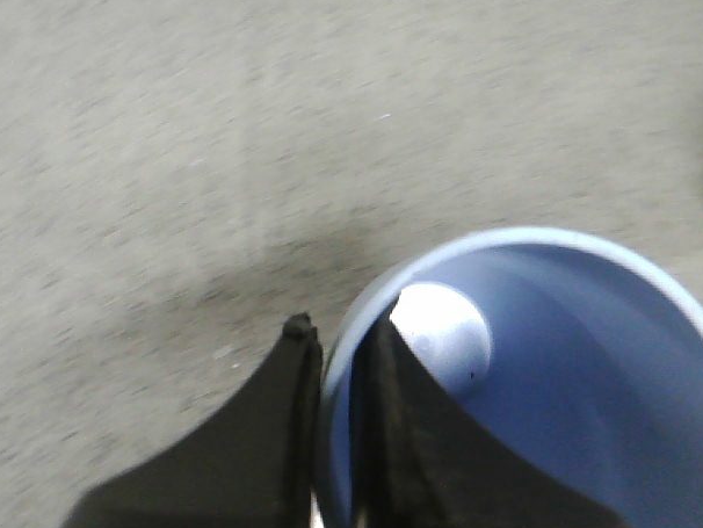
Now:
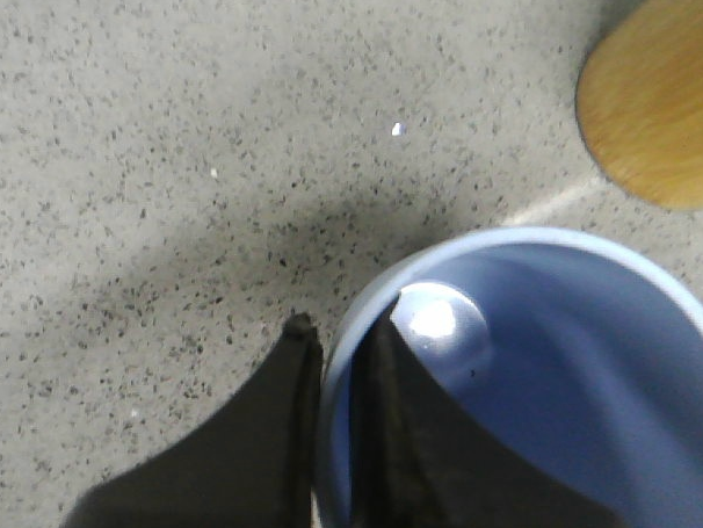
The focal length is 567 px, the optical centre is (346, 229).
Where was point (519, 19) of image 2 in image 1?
[674, 130]
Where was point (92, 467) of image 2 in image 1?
hidden
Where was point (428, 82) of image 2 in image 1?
[604, 164]
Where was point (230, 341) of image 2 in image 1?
hidden
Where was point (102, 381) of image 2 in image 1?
hidden
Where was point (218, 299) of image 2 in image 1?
hidden
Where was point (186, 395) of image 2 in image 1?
hidden
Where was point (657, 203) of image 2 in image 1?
out of view
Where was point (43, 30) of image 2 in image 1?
[338, 84]
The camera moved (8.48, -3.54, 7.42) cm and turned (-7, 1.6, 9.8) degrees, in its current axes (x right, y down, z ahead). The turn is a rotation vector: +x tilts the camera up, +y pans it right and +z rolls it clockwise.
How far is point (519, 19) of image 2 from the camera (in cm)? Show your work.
In image 1: (674, 130)
Lens distortion: small
Without the rotation = (674, 130) rotated by (7, -1.6, -9.8) degrees = (636, 4)
Parallax in x = 636 - 519 = 117 px
Pixels from centre = 636 - 346 = 290 px
Depth = (focal length · move right - pixels from centre · move ahead) / parallax = (567 · 8.48 - 290 · 7.42) / 117 = (4808.16 - 2151.8) / 117 = 2656.36 / 117 = 22.7 cm
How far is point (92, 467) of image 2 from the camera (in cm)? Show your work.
In image 1: hidden, so can't triangulate
Depth by eye ≈ 19.3 cm
